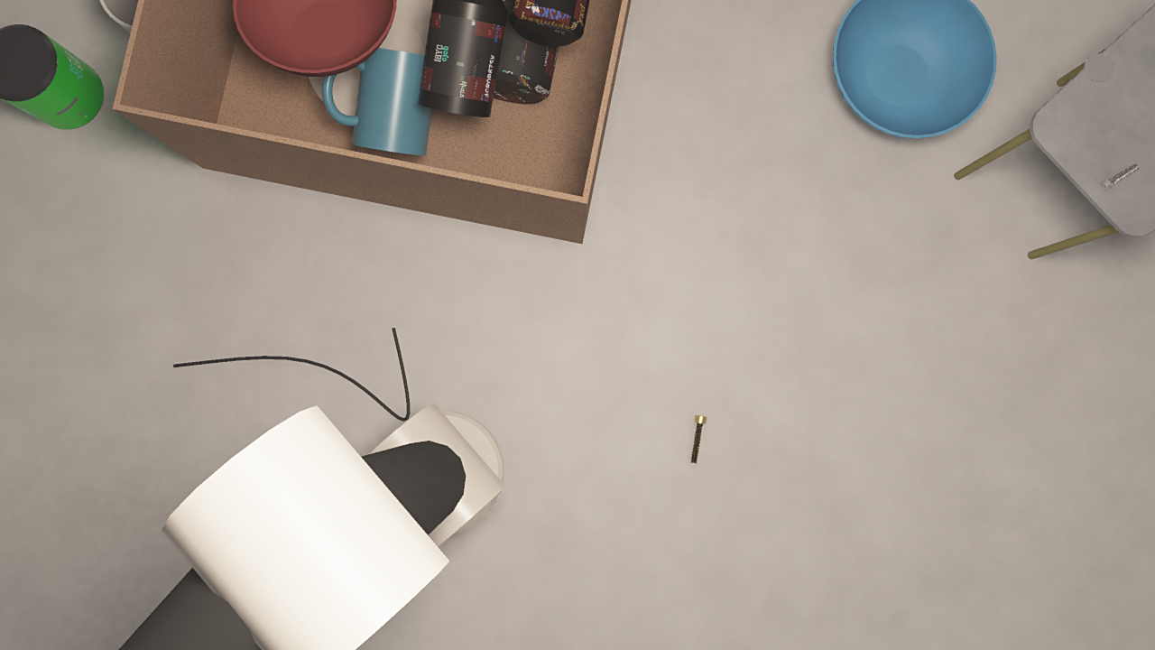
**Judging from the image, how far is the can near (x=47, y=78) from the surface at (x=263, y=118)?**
0.202 meters

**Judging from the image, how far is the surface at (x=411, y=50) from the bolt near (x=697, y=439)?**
0.497 meters

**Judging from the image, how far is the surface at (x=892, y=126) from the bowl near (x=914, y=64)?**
0.079 meters

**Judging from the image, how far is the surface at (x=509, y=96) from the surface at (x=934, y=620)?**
0.682 meters

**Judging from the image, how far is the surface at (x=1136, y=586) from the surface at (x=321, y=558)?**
0.924 meters

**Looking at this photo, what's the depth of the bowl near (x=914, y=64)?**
1.111 meters

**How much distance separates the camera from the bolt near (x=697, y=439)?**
1.074 meters

